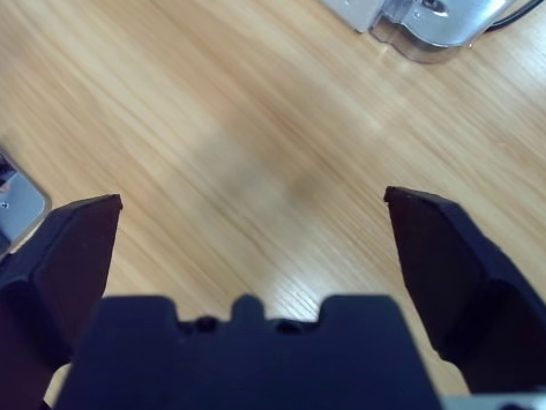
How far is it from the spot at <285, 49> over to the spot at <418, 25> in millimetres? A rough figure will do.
About 97 millimeters.
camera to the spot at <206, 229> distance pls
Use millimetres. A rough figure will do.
About 265 millimeters.
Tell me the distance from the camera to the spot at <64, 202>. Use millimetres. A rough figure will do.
About 262 millimeters.
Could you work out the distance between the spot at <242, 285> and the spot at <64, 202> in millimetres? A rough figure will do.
About 157 millimeters.
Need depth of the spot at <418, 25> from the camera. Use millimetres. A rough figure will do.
About 255 millimeters.
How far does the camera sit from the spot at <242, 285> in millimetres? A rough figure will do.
About 261 millimeters.
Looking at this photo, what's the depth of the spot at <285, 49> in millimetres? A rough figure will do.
About 285 millimeters.
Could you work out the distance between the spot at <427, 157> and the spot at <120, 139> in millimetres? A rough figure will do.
About 244 millimeters.
